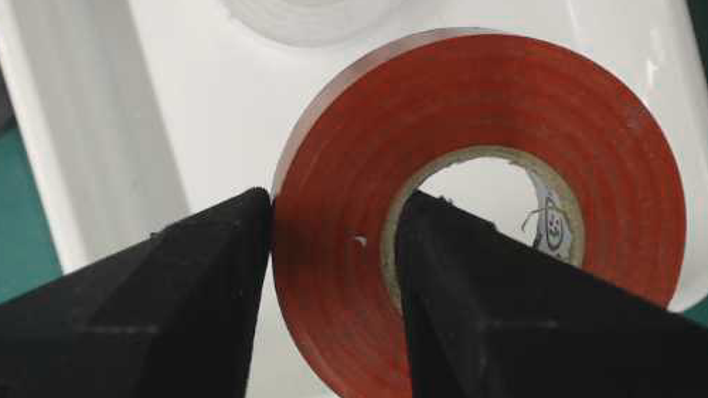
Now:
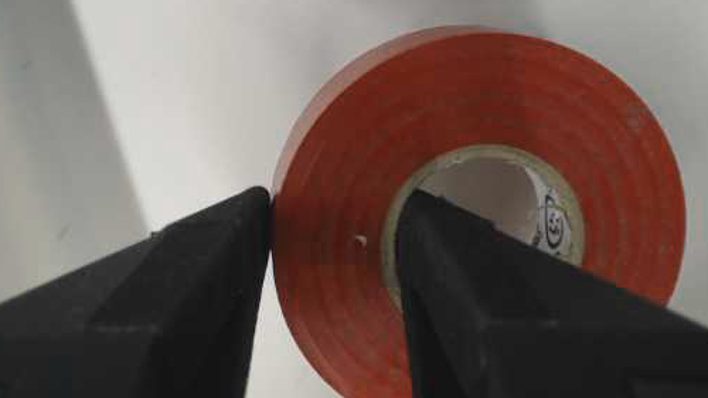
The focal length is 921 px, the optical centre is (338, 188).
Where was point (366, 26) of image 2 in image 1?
[312, 72]
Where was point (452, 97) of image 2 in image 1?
moved
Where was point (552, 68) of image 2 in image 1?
moved
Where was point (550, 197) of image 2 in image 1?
moved
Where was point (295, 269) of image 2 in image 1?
moved
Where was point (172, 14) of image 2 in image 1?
[201, 64]
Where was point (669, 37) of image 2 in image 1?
hidden
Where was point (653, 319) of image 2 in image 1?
on the gripper
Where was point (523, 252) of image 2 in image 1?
on the gripper
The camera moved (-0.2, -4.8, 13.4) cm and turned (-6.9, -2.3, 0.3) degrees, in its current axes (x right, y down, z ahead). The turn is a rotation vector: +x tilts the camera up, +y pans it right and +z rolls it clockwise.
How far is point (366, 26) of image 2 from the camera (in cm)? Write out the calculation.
Match in image 1: (312, 72)
Lens distortion: small
With the camera's turn undone = (312, 72) rotated by (6.9, 2.3, -0.3) degrees = (348, -43)
Disparity in y = -43 − 26 = -69 px
Pixels from centre = -43 − 188 = -231 px
Depth = (focal length × move down − pixels from centre × move ahead) ÷ disparity = (921 × (-4.8) − (-231) × 13.4) ÷ (-69) = (-4420.8 − (-3095.4)) ÷ (-69) = -1325.4 ÷ (-69) = 19.2 cm
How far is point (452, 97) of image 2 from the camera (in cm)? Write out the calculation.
Match in image 1: it moved, so can't triangulate
Depth by eye ≈ 14.1 cm
